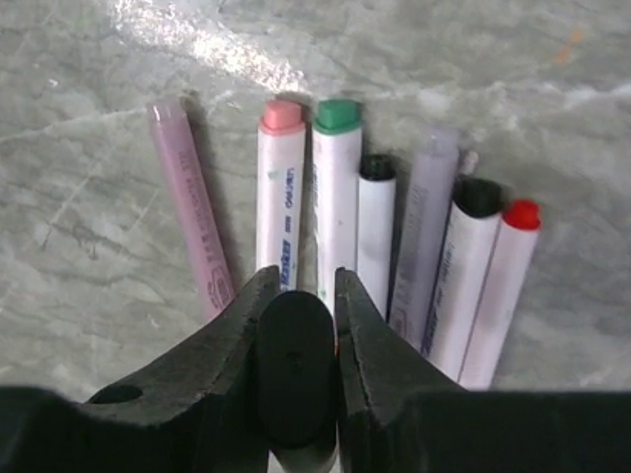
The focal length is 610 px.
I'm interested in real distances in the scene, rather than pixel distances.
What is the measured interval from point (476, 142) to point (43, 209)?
14.9 cm

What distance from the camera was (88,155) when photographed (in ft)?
0.643

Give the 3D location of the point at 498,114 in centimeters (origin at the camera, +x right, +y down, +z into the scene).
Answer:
(4.7, -3.1, 15.2)

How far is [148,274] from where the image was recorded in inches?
8.32

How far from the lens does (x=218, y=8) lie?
0.161 meters

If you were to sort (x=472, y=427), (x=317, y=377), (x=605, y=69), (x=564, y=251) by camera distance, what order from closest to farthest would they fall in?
(x=472, y=427), (x=317, y=377), (x=605, y=69), (x=564, y=251)

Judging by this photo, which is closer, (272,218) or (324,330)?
(324,330)

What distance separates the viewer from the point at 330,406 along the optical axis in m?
0.106

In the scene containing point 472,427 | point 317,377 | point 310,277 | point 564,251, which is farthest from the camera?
point 310,277

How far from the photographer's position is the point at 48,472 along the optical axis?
4.3 cm

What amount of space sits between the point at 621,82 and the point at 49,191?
17.9cm

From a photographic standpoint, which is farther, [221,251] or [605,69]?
[221,251]

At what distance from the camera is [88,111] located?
18.9 cm

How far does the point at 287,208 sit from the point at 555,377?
9.5cm

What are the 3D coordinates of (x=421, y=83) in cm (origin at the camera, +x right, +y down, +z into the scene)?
(2.7, -4.0, 15.4)

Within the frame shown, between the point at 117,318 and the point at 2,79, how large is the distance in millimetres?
91

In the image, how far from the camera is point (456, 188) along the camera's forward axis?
0.527 ft

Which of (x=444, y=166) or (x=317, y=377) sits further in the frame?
(x=444, y=166)

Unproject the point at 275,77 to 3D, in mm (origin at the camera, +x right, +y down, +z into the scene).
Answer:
(-11, -44, 165)

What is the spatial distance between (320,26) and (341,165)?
3.7 centimetres

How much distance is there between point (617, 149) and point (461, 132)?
3.9 centimetres

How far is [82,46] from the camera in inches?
7.04

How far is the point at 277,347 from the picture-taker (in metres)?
0.108
